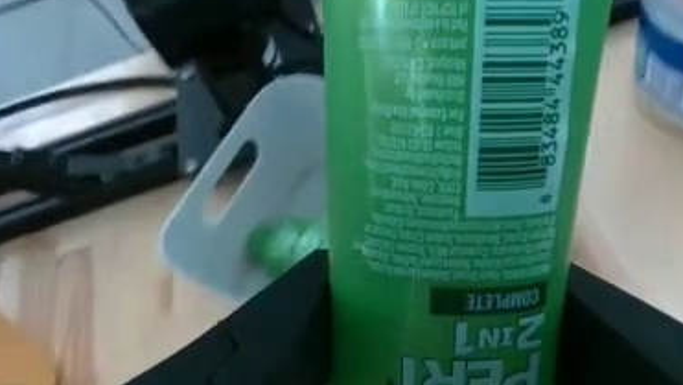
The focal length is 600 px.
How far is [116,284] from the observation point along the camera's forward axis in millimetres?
415

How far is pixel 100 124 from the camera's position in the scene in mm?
495

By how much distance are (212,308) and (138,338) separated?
49 millimetres

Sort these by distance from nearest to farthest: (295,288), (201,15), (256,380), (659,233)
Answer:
(256,380) → (295,288) → (659,233) → (201,15)

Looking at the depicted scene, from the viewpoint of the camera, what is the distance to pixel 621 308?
79 millimetres

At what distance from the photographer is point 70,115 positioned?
546 millimetres

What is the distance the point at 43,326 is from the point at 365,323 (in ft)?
1.27

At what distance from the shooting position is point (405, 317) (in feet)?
0.27

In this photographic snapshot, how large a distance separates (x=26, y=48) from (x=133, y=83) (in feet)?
7.45

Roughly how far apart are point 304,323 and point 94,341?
0.35 metres

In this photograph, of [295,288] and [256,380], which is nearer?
[256,380]

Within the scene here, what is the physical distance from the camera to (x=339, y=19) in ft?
0.25

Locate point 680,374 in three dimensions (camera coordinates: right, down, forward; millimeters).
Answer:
(36, 19, 61)

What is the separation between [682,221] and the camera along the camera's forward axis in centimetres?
32.2

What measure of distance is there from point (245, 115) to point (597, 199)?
21.7cm

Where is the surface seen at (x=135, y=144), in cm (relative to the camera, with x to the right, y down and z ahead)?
(-16.3, -3.8, 48.3)

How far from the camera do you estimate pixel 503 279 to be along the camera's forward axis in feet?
0.26

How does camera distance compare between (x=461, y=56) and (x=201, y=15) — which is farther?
(x=201, y=15)

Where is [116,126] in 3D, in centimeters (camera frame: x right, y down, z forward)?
(-18.0, -5.4, 48.9)

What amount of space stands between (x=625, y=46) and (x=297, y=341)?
41.6cm

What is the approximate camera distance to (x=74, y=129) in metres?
0.53

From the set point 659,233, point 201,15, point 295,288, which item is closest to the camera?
point 295,288

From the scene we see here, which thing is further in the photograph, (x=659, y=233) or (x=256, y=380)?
(x=659, y=233)
